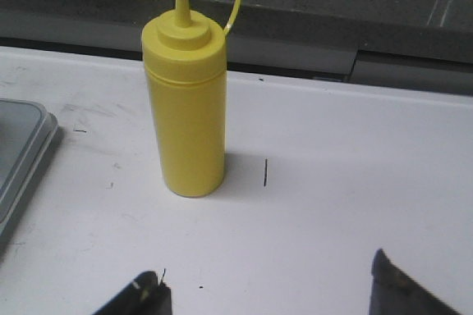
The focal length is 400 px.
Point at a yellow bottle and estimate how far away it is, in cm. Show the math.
Position in the image: (183, 43)
Edges: (150, 92), (225, 99)
Apparent span = sqrt((225 - 150)**2 + (99 - 92)**2) = 75 px
True span ~ 5.7 cm
Distance from the camera = focal length * true span / apparent span = 400 * 5.7 / 75 = 30.4 cm
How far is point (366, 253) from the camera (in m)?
0.385
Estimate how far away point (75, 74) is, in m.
0.498
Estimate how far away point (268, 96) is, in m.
0.508
